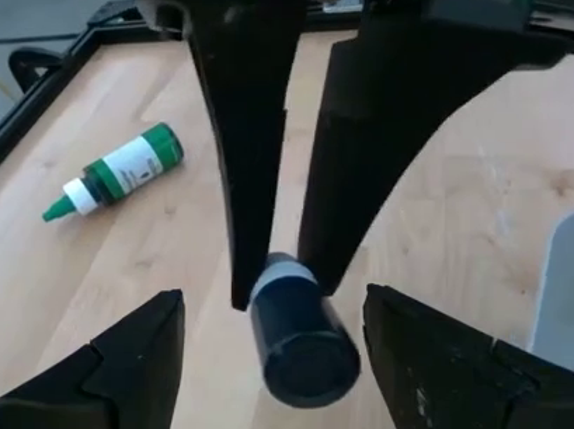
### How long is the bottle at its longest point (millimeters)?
119 millimeters

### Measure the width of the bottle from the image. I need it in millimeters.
34 millimeters

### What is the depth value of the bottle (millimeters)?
354 millimeters

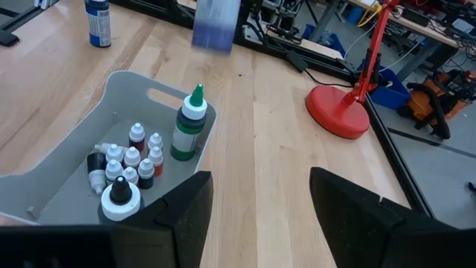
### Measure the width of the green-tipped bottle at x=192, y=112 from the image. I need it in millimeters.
34 millimeters

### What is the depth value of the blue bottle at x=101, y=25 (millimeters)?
399 millimeters

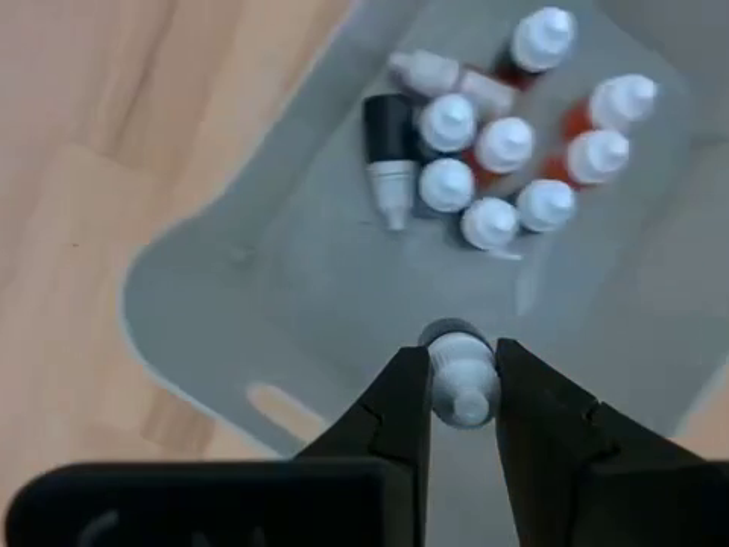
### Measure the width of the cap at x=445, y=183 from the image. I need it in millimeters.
21 millimeters

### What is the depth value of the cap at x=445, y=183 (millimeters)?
174 millimeters

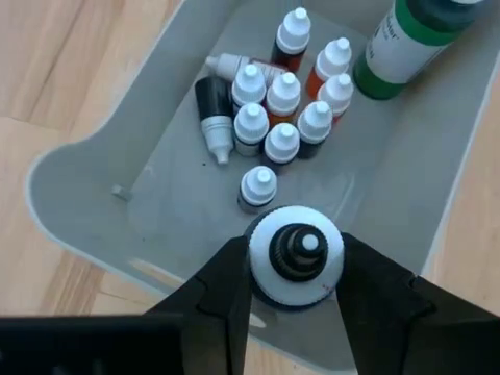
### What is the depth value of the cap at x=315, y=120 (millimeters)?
165 millimeters

